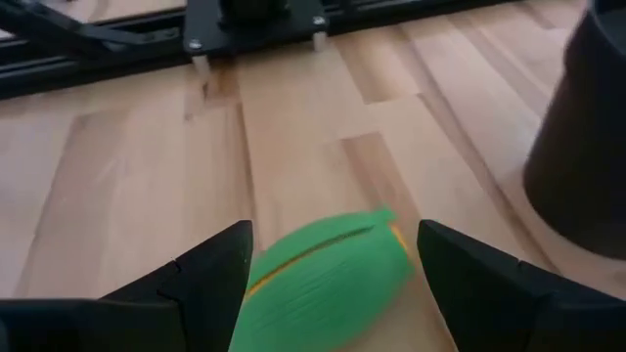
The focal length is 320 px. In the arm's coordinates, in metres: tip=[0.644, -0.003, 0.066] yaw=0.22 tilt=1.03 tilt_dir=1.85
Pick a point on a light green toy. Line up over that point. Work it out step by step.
Light green toy: pixel (328, 279)
Going straight down, the gripper lands at: (343, 268)
Offset right in the picture ≈ -0.007 m
Offset up in the picture ≈ -0.004 m
Picture right, in the arm's axes = (cos(yaw), sin(yaw)) = (cos(0.22), sin(0.22)) = (0.976, 0.218)
Picture up, in the arm's axes = (-sin(yaw), cos(yaw)) = (-0.218, 0.976)
Move = offset right × picture right + offset up × picture up = -0.007 × (0.976, 0.218) + (-0.004) × (-0.218, 0.976) = (-0.006, -0.005) m
New position = tip + move = (0.644, -0.003) + (-0.006, -0.005) = (0.638, -0.008) m
Distance to move = √((-0.006)² + (-0.005)²) = 0.008 m
Lined up before the move (within 0.02 m)? 0.008 < 0.02, so yes
